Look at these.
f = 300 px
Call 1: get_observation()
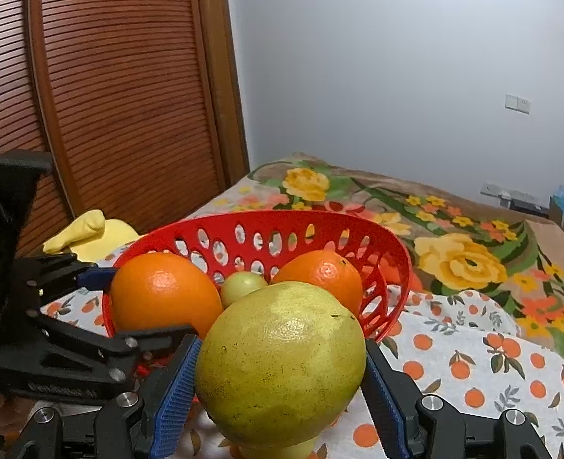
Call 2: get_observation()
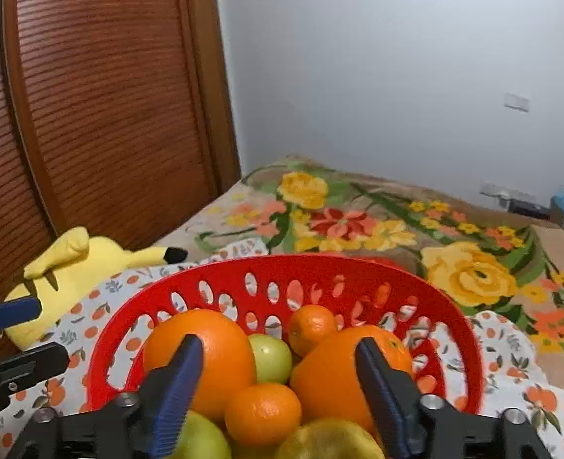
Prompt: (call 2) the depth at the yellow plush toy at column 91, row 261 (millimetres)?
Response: 621

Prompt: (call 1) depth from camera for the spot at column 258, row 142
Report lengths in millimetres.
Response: 2408

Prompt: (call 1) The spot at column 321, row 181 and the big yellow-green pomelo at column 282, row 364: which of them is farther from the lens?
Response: spot at column 321, row 181

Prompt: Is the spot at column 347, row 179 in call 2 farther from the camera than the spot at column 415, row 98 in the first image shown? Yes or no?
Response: No.

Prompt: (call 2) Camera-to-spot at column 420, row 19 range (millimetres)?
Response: 1329

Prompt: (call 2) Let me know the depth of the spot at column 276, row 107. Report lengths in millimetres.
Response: 2052

